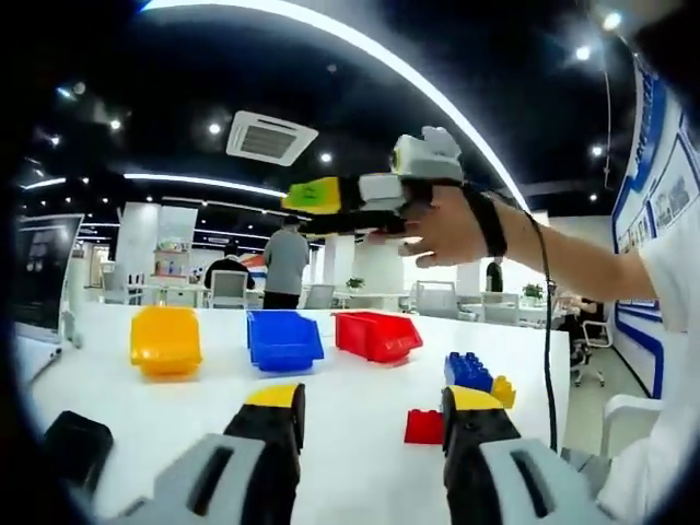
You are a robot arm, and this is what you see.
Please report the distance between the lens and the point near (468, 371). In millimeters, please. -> Depth: 159 millimeters.
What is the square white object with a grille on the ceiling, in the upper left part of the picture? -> It is a ceiling air conditioning unit.
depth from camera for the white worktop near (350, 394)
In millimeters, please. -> Roughly 279 millimeters.
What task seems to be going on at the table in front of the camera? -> Toy building blocks seem to be getting sorted into coloured bins using grippers.
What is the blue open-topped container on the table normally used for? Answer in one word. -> Storage
